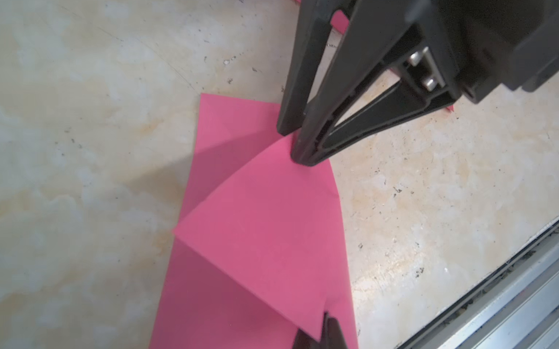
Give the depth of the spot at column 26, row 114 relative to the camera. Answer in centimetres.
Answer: 16.8
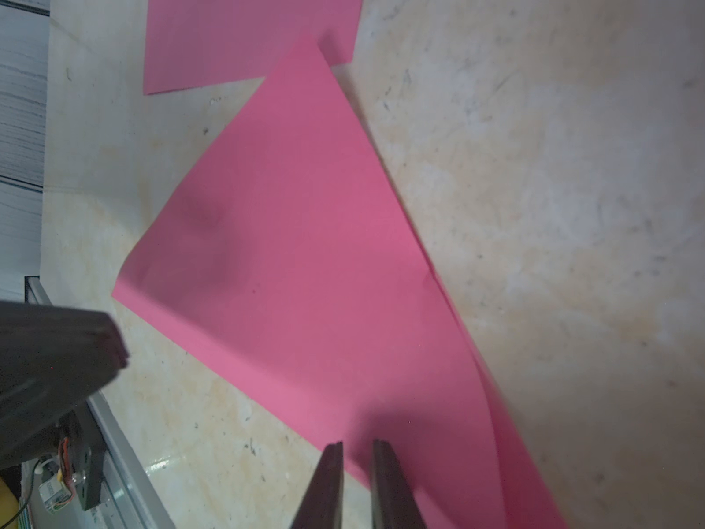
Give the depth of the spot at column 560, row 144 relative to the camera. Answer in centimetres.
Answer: 6.7
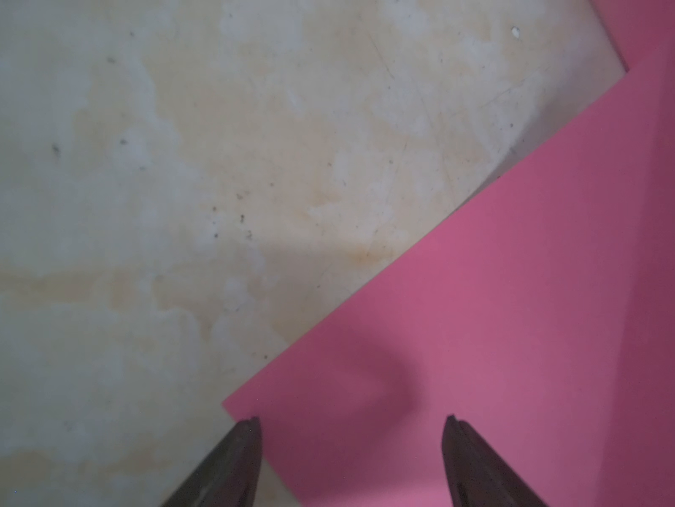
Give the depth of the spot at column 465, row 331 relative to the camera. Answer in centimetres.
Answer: 10.4
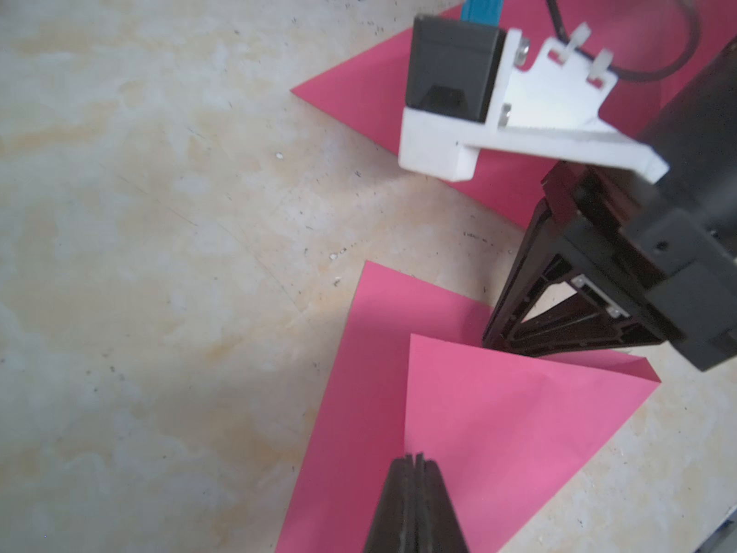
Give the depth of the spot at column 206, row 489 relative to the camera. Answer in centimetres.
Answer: 14.0
